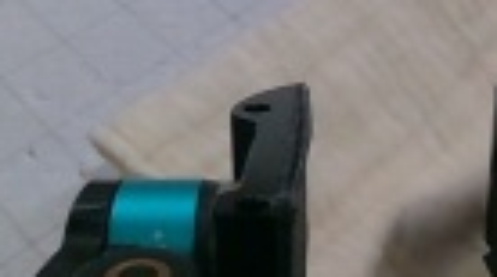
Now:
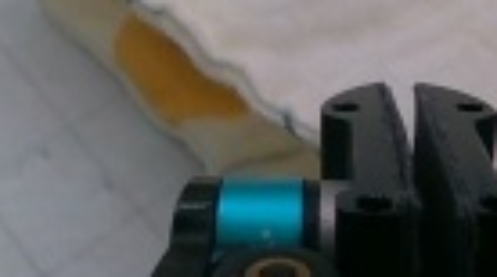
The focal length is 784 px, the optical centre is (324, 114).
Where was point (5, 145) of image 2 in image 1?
out of view
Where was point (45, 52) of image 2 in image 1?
[30, 76]
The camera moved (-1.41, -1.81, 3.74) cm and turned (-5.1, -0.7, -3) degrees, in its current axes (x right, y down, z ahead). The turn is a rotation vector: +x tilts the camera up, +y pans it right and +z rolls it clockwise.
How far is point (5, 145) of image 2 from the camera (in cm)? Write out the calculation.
Same point in image 1: out of view, so can't triangulate
Depth by eye ≈ 14.4 cm
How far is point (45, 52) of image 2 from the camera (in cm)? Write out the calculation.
Same point in image 1: (30, 76)
Lens distortion: small
With the camera's turn undone = (30, 76) rotated by (5.1, 0.7, 3) degrees = (42, -9)
Shift in y = -9 − 52 = -61 px
Pixels from centre = -9 − 114 = -123 px
Depth = (focal length × move down − pixels from centre × move ahead) / shift = (784 × (-1.81) − (-123) × 3.74) / (-61) = (-1419.04 − (-460.02)) / (-61) = -959.02 / (-61) = 15.7 cm
